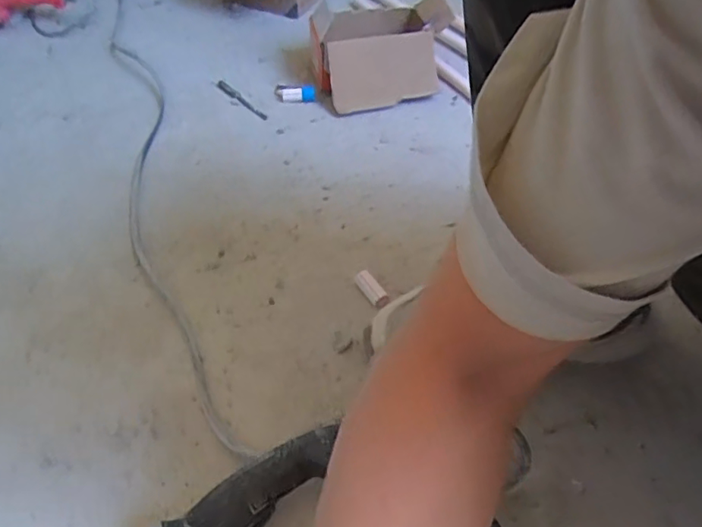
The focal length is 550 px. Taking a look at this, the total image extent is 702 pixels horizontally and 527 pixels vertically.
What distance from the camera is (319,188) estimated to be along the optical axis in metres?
0.769

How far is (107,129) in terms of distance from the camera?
874 mm

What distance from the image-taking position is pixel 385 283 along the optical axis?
0.665 m

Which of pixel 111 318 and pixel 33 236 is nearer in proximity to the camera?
pixel 111 318

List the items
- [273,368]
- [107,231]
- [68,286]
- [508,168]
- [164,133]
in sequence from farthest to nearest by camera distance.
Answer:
[164,133] → [107,231] → [68,286] → [273,368] → [508,168]

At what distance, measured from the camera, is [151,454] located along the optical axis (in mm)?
524

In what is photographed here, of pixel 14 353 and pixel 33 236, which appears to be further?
pixel 33 236

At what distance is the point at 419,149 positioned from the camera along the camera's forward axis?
82.1cm

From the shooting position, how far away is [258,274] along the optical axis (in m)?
0.664

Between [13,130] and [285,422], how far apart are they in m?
0.695

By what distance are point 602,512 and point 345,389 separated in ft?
0.821

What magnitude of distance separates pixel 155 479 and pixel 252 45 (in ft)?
2.637

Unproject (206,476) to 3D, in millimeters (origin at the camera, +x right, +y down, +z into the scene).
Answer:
(-136, 199, 509)

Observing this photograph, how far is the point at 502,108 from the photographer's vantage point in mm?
245

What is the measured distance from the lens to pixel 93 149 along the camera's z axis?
0.848 m

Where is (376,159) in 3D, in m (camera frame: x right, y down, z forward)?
(0.036, -0.153, 0.814)

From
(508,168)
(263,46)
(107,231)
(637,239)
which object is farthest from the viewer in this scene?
(263,46)

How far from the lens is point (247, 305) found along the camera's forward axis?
63.5 cm

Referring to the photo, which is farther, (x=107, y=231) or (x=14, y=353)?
(x=107, y=231)

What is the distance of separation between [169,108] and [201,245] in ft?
1.113

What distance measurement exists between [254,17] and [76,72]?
35.6cm

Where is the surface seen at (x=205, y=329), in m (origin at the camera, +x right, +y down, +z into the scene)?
(-0.164, 0.074, 0.609)

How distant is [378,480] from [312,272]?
1.402ft
